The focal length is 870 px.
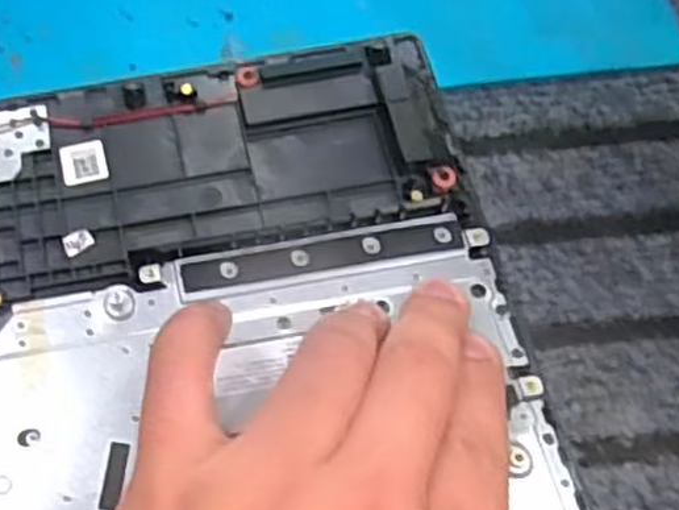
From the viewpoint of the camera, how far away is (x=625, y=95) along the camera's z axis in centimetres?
33.8

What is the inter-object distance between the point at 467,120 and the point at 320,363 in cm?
13.7

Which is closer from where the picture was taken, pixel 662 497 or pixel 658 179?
pixel 662 497

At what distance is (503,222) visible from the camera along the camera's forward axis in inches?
12.21

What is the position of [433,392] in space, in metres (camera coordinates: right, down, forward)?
(0.022, 0.034, 0.233)

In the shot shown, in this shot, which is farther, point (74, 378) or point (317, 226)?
point (317, 226)

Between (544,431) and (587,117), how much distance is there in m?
0.118

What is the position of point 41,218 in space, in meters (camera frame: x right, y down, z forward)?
(-0.102, -0.012, 0.286)

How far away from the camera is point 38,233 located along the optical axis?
283 mm

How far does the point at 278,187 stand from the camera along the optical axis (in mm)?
304

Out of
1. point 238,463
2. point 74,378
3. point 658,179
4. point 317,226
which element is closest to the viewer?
point 238,463

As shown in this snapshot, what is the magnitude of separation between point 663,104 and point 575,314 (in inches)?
3.62

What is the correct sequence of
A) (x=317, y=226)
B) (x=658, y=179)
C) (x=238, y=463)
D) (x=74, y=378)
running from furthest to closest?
(x=658, y=179)
(x=317, y=226)
(x=74, y=378)
(x=238, y=463)

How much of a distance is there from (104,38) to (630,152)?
0.196 metres

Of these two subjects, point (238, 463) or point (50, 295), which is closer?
point (238, 463)

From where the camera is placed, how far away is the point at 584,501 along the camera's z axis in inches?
10.81

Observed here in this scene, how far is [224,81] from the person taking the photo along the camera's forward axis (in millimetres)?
315

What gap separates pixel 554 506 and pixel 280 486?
0.103 meters

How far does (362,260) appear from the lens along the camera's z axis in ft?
0.967

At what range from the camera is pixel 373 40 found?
0.331 metres

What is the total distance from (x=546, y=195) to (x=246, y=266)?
10.7cm

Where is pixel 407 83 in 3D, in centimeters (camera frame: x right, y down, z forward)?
(2.3, -6.1, 31.3)

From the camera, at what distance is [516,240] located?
12.15 inches
